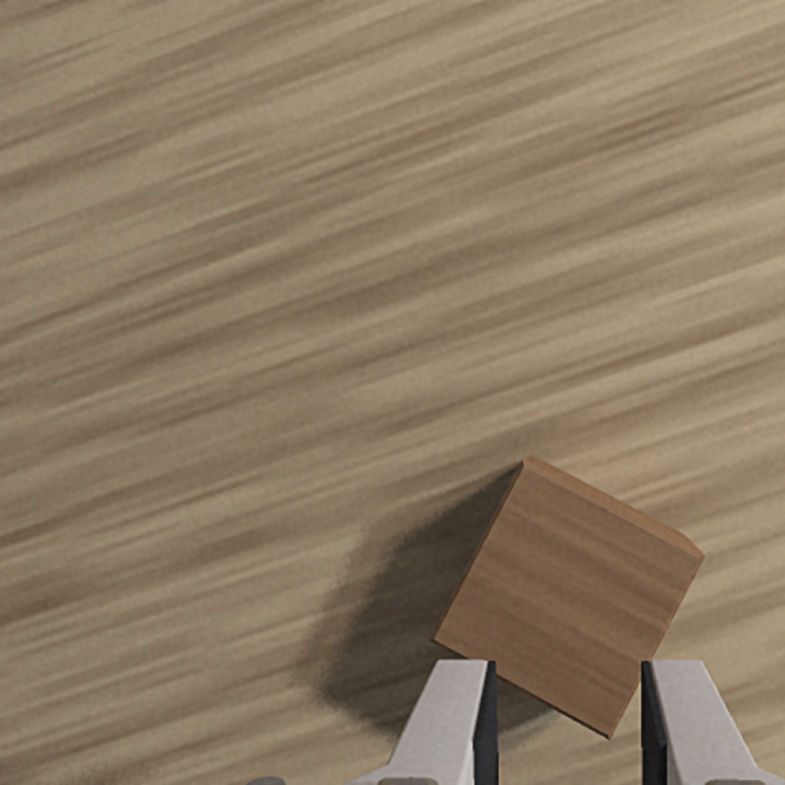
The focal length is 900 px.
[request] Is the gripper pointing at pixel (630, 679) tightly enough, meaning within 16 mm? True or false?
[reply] false
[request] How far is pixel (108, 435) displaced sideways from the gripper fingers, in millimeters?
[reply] left by 144 mm
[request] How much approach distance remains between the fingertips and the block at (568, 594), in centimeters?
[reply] 8.8 cm
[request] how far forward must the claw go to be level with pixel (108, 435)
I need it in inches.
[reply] 5.8 in
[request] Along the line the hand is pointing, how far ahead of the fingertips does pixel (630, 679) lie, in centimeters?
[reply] 8.4 cm
